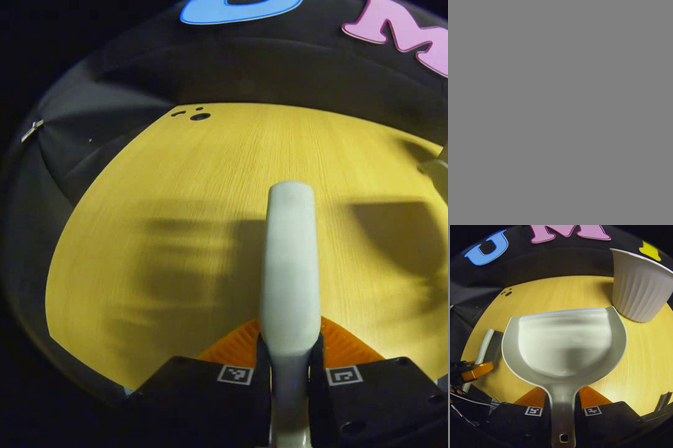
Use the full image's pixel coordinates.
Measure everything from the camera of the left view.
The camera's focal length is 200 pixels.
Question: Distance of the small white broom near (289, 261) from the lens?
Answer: It's 4.3 inches away.

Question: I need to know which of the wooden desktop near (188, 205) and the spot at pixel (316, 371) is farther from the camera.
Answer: the wooden desktop near (188, 205)

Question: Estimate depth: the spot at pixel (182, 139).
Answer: Around 13.8 inches.

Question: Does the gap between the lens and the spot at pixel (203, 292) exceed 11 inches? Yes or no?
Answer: no

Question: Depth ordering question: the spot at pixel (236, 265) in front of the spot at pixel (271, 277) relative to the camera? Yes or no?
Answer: no

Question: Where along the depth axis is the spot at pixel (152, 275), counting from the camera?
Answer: Roughly 7.7 inches.

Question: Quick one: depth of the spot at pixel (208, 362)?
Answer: That's 2.9 inches.

